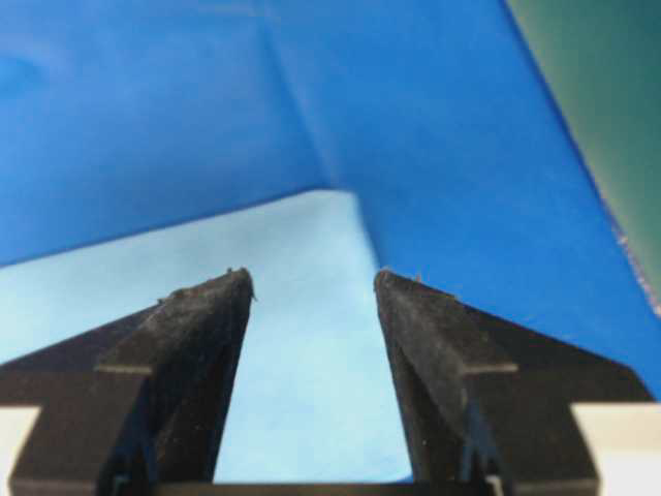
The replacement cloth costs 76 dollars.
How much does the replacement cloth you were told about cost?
76 dollars
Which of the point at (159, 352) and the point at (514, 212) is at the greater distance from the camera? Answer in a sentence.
In this photo, of the point at (159, 352) and the point at (514, 212), the more distant one is the point at (514, 212).
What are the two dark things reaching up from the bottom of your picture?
My gripper's fingers
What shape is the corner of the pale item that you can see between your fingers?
It is a slightly rounded corner, close to a right angle.
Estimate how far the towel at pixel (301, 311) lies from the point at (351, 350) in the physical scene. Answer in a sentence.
The Euclidean distance from the point at (351, 350) to the towel at pixel (301, 311) measures 0.031 meters.
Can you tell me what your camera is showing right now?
My two black gripper fingers are above a pale, flat cloth lying on a creased blue surface, with a green area in the upper right corner.
